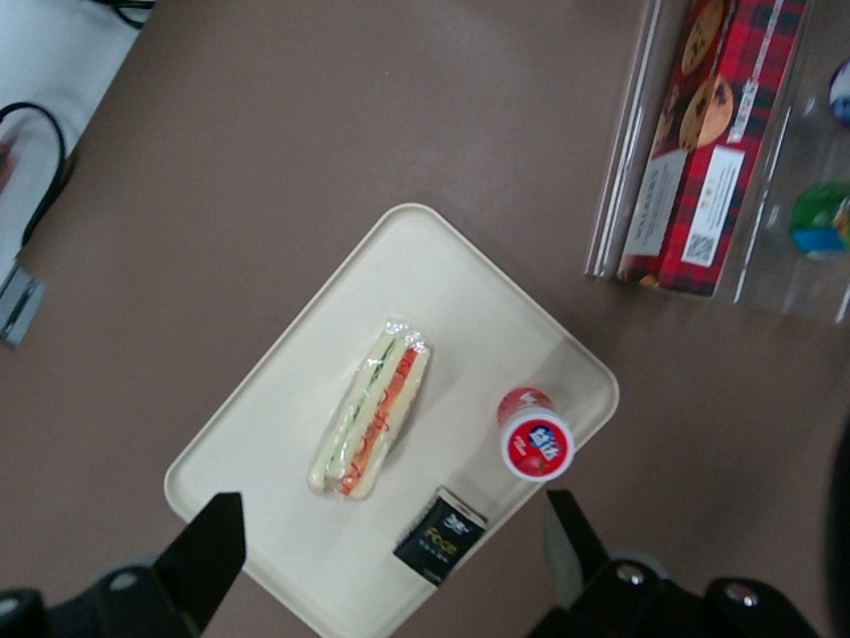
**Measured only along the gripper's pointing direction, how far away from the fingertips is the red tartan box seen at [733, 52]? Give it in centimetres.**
Roughly 18.3 cm.

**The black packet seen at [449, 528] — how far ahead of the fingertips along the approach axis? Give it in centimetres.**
Roughly 27.9 cm.

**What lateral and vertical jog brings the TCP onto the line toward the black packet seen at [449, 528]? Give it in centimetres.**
Right: 2.5 cm; down: 16.9 cm.

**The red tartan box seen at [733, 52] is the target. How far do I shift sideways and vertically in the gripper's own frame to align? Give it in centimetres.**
Right: 19.4 cm; up: 19.5 cm.

